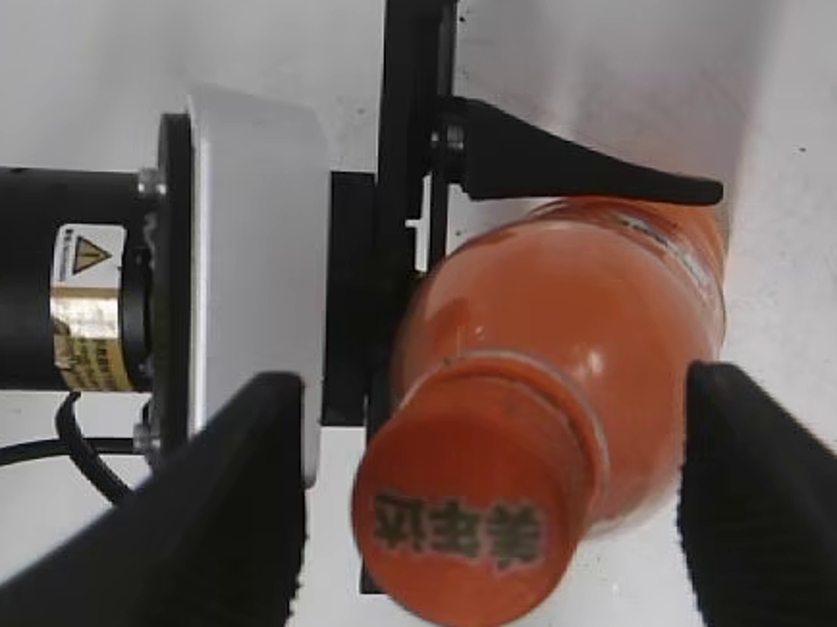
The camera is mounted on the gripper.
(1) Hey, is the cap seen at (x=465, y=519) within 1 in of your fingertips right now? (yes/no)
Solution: yes
